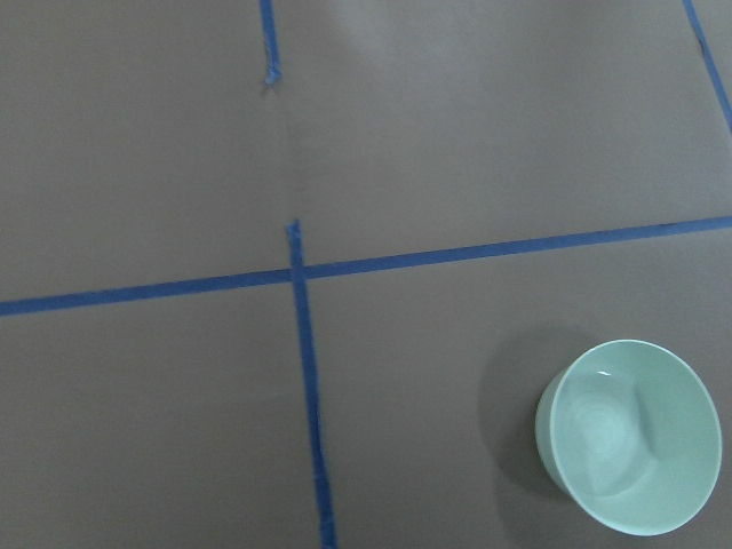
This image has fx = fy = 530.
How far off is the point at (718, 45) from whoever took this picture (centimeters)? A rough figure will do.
49

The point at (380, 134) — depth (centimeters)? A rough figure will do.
40

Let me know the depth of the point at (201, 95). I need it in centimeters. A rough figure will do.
38

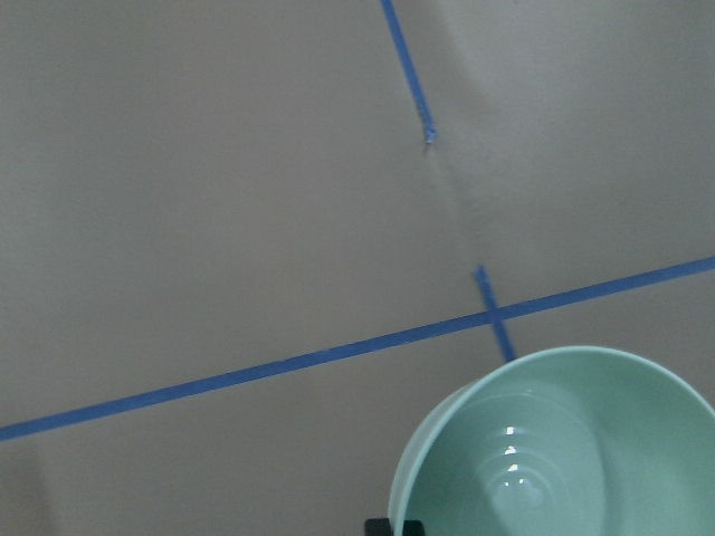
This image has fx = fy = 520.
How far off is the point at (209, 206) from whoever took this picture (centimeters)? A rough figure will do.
42

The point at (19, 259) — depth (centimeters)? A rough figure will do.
41

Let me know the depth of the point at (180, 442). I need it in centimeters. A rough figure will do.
37

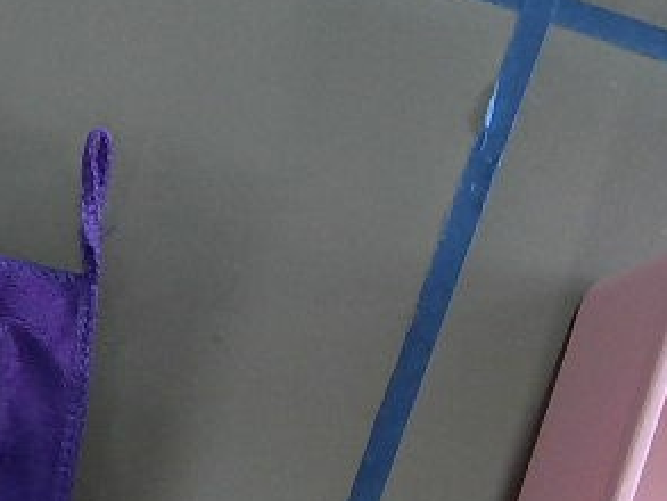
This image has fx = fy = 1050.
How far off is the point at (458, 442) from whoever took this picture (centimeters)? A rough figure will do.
35

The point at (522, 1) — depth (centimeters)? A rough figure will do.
36

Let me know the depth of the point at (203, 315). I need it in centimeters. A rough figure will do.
35

